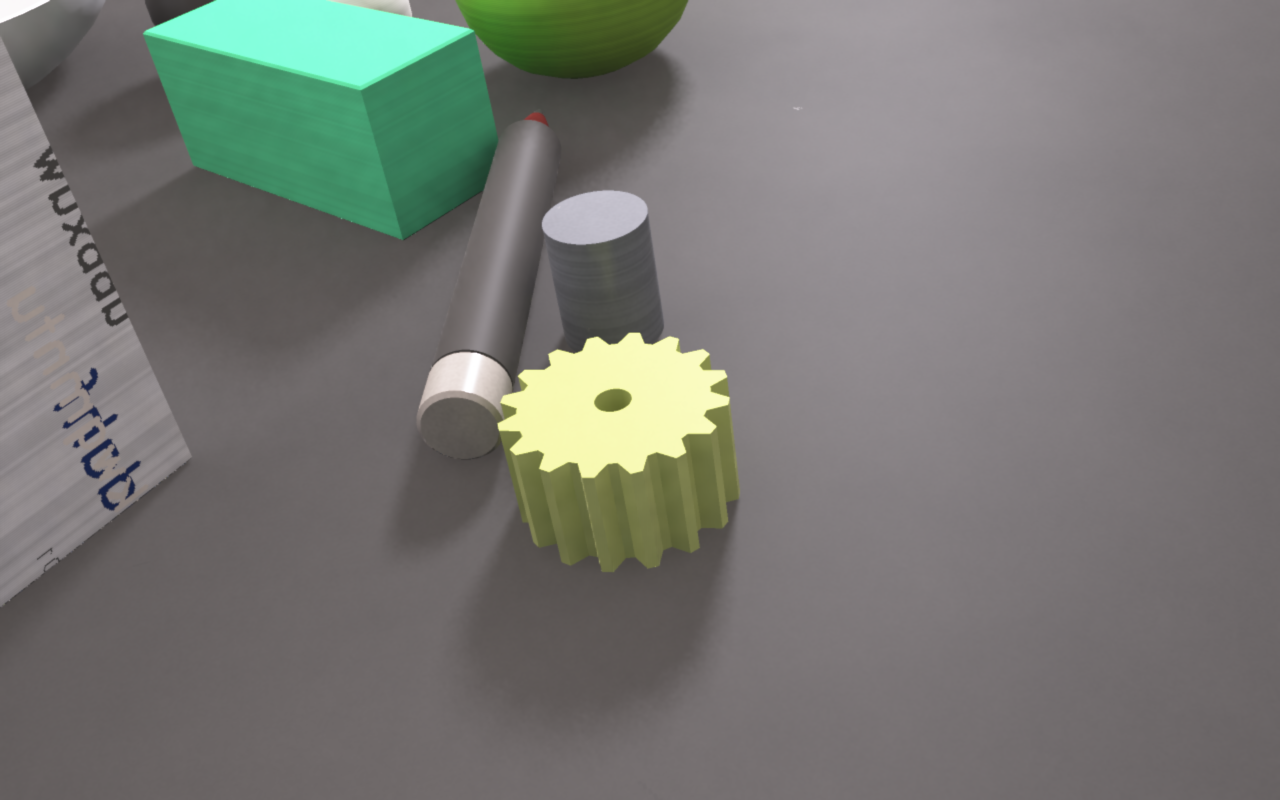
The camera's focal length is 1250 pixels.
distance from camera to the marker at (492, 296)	27.2 cm
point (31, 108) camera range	21.9 cm
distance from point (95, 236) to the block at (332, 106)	9.3 cm
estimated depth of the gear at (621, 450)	21.5 cm
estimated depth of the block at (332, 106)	31.9 cm
